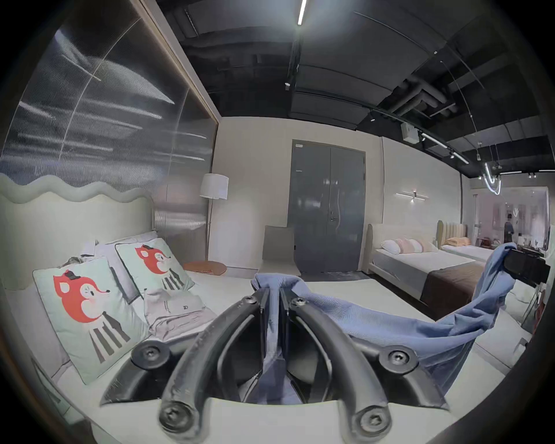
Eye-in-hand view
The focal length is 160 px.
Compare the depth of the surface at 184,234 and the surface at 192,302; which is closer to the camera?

Pretty sure it's the surface at 192,302.

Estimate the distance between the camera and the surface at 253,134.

2.64 m.

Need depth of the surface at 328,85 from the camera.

Roughly 1.65 m.

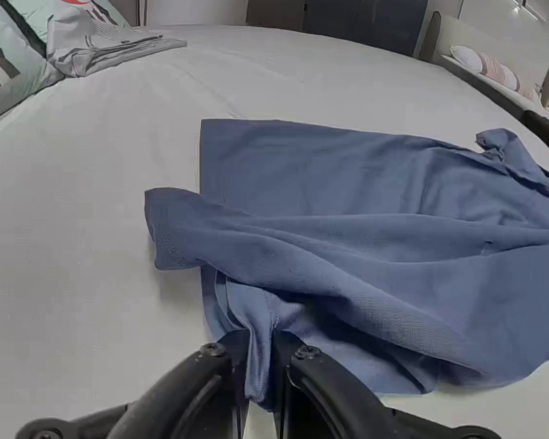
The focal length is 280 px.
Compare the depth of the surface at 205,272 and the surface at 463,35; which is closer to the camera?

Pretty sure it's the surface at 205,272.

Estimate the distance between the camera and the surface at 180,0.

1.85 m.

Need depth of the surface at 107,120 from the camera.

Roughly 0.29 m.

